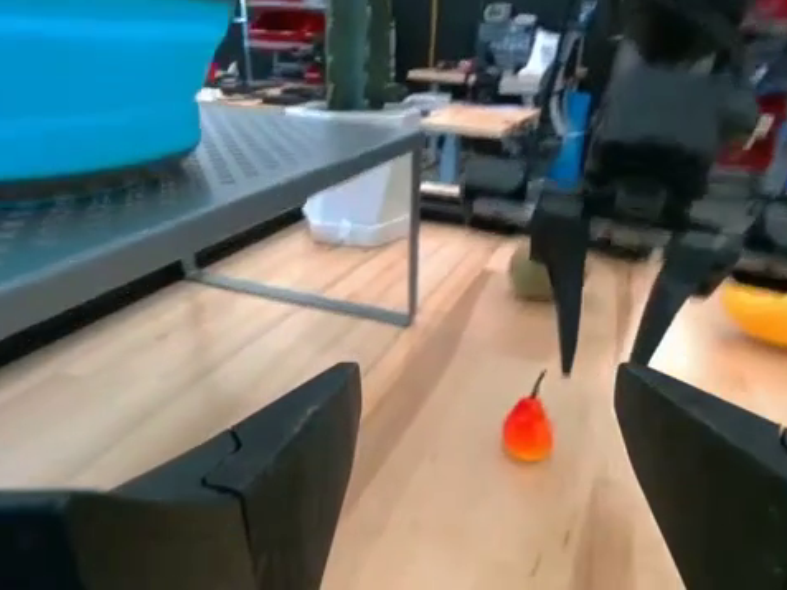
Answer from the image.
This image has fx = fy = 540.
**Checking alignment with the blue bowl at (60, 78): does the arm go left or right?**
left

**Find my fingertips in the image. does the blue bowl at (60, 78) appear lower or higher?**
higher

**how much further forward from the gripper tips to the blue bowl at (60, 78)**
about 79 mm

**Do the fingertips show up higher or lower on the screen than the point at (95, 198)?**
lower

